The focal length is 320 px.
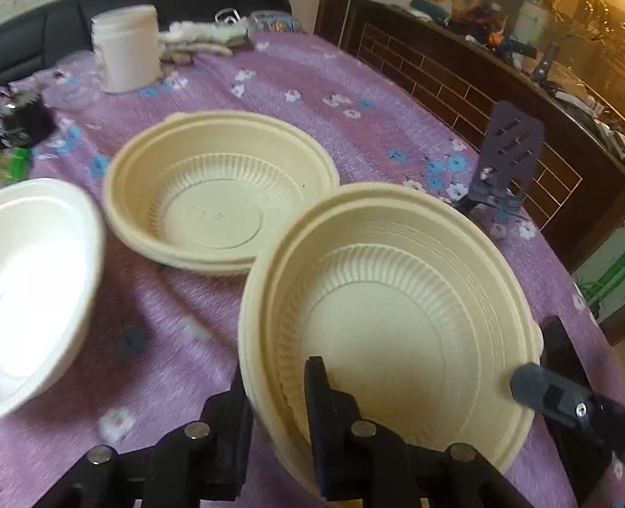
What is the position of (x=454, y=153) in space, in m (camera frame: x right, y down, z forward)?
(0.161, -0.114, 0.329)

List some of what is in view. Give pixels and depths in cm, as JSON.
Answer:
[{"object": "table", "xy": [389, 102], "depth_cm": 38.4}, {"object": "ribbed beige bowl", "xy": [389, 328], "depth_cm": 16.6}, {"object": "white jar", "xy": [128, 47], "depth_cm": 28.0}, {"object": "smooth white bowl", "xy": [5, 297], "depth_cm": 14.2}]

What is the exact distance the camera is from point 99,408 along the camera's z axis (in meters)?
0.127

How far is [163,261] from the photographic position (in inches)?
5.65

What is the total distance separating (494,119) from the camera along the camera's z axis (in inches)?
7.80

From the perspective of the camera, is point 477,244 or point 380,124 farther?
point 380,124

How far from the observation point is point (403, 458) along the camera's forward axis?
2.49 inches

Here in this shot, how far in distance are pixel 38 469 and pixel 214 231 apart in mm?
190

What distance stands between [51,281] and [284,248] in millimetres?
155

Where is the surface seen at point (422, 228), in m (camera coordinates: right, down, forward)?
(0.058, -0.014, 0.164)

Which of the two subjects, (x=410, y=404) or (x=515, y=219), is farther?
(x=515, y=219)

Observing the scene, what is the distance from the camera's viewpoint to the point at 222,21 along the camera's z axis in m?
1.051

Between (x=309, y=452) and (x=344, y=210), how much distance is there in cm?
10.3

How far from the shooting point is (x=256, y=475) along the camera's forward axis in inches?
5.04

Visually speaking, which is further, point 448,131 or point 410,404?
point 448,131

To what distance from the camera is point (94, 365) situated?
0.140 metres

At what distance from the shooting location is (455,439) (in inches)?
5.25

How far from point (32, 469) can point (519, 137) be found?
1.263 feet
